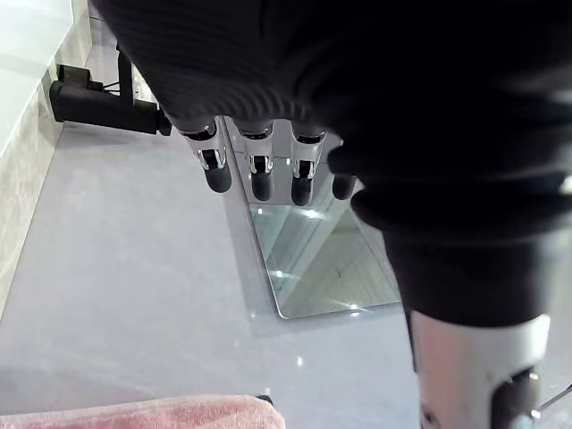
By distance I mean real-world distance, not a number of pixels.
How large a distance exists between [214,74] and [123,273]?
1.048ft

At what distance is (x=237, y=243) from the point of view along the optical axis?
1.316 ft

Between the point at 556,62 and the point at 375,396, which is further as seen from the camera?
the point at 375,396

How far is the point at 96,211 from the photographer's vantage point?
35.1 cm

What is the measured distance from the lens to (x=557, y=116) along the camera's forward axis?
0.140 ft

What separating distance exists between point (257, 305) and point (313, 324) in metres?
0.079

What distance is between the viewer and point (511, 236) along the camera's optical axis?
0.047 meters

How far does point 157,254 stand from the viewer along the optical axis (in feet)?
1.133

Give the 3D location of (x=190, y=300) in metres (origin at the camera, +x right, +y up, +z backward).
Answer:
(-0.123, -0.093, -0.323)

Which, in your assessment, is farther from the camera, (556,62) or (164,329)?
(164,329)

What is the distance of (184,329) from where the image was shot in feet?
0.986

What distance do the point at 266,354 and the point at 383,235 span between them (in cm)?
29.9

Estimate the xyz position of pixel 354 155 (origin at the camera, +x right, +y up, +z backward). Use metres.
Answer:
(0.013, 0.015, -0.059)

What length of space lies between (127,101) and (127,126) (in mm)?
38

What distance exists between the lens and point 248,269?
1.248 feet

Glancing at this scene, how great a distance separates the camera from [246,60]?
2.41 inches

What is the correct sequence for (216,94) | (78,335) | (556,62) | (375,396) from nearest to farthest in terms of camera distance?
(556,62), (216,94), (78,335), (375,396)

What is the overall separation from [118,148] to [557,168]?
0.520 m

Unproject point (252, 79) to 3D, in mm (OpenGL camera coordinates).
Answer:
(-10, 36, -67)

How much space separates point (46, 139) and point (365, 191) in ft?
1.498

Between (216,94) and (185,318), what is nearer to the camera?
(216,94)

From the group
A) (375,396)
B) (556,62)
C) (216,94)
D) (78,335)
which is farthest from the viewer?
(375,396)

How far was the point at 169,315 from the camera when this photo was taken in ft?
1.000
